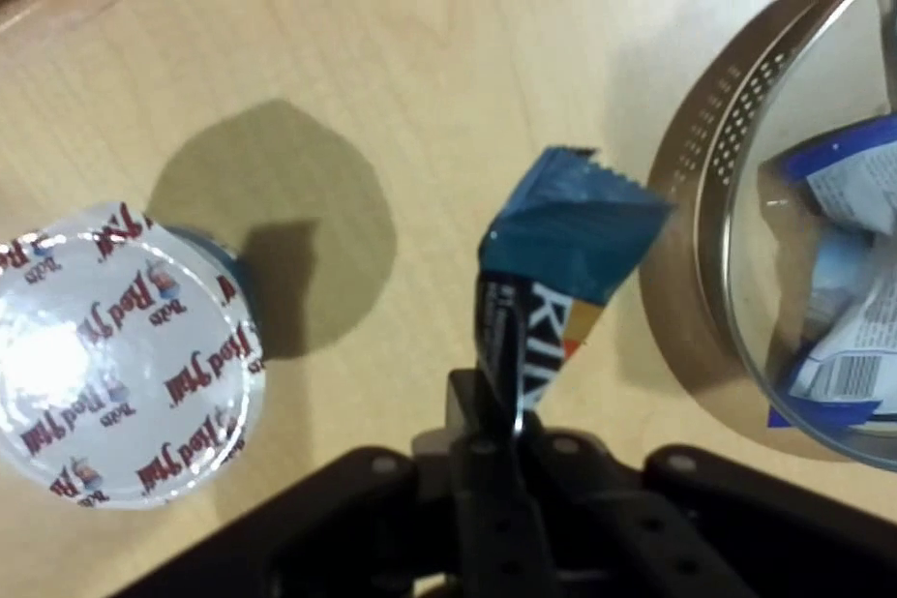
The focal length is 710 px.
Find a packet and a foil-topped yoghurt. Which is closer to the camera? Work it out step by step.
Packet: pixel (568, 232), depth: about 14.0 cm
Foil-topped yoghurt: pixel (114, 362), depth: about 22.1 cm
Compare the depths: 14.0 < 22.1
Closer: packet
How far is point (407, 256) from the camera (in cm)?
29.2
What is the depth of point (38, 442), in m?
0.229
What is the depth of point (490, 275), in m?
0.145
